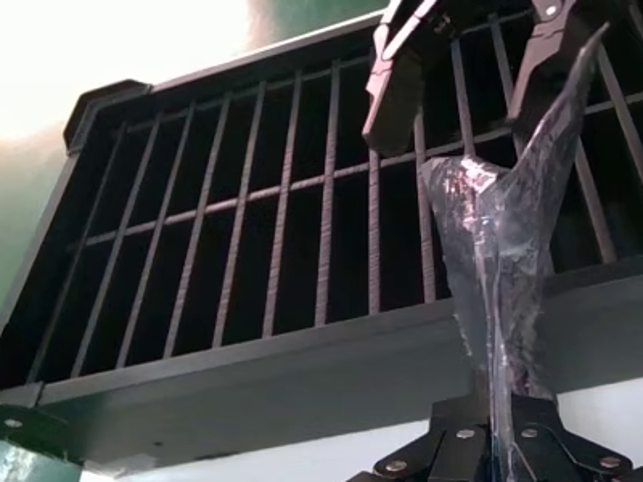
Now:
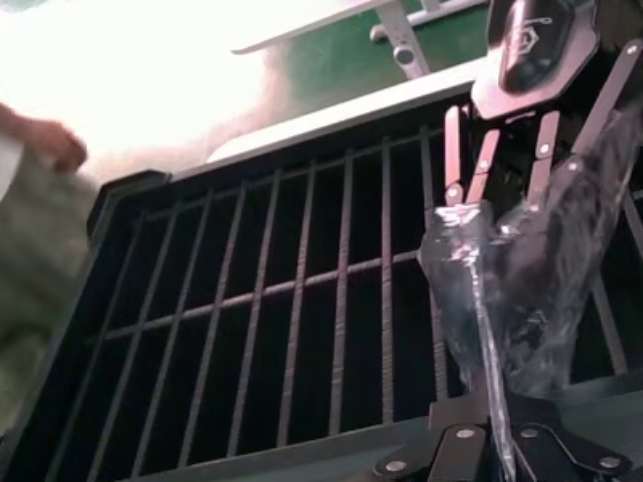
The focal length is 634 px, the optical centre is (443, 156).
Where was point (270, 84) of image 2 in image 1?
[255, 25]
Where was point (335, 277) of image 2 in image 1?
[321, 181]
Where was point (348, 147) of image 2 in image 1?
[334, 58]
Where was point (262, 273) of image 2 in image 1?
[247, 180]
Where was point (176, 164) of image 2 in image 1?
hidden
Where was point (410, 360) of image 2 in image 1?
[397, 260]
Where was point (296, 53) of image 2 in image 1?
out of view
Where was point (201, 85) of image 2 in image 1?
[184, 26]
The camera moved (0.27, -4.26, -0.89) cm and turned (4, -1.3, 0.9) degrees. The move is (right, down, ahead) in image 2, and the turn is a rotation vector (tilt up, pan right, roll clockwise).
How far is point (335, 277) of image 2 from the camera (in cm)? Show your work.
In image 1: (321, 181)
Lens distortion: small
Corrected for the turn = (321, 181) rotated by (-4, 1.3, -0.9) degrees = (336, 227)
Disparity in y = 227 - 277 = -50 px
Pixels from centre = 227 - 156 = 71 px
Depth = (focal length * move down - pixels from centre * move ahead) / disparity = (634 * (-4.26) - 71 * (-0.89)) / (-50) = (-2700.84 - (-63.19)) / (-50) = -2637.65 / (-50) = 52.8 cm
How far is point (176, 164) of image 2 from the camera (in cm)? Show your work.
In image 1: hidden, so can't triangulate
Depth: about 235.2 cm
